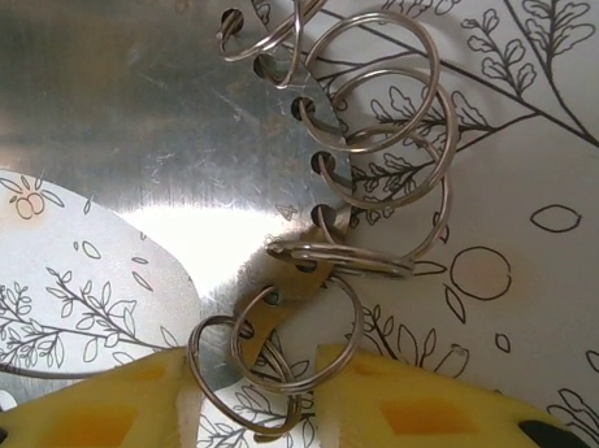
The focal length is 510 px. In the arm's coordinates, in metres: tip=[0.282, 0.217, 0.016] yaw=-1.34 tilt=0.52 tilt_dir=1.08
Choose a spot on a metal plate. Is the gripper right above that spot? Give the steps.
Metal plate: at (79, 77)
Going straight down, the gripper lands at: (263, 361)
Gap right in the picture ≈ -0.041 m
Gap up in the picture ≈ 0.055 m
Picture right, in the arm's axes = (cos(yaw), sin(yaw)) = (cos(-1.34), sin(-1.34)) = (0.229, -0.973)
Picture up, in the arm's axes = (-sin(yaw), cos(yaw)) = (0.973, 0.229)
Move = gap right × picture right + gap up × picture up = -0.041 × (0.229, -0.973) + 0.055 × (0.973, 0.229) = (0.044, 0.052) m
New position = tip + move = (0.282, 0.217) + (0.044, 0.052) = (0.326, 0.269) m
Distance to move = √(0.044² + 0.052²) = 0.068 m
Lined up (within 0.02 m)? 0.068 ≥ 0.02, so no
